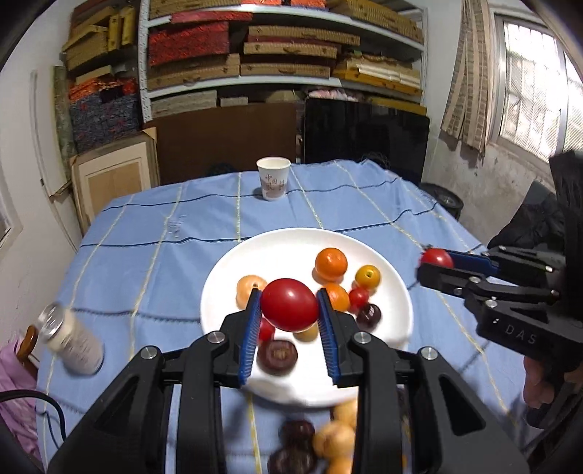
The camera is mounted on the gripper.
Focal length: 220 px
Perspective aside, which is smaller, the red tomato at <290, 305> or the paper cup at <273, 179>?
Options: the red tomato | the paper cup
the red tomato
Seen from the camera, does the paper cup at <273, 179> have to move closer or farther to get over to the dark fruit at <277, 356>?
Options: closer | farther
closer
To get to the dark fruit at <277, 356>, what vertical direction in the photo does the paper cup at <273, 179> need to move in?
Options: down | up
down
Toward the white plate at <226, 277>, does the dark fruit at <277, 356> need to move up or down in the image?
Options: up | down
up
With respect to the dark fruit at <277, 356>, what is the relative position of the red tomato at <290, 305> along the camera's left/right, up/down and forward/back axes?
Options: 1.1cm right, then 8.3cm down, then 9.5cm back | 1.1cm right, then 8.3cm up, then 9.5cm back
1.1cm right, then 8.3cm up, then 9.5cm back
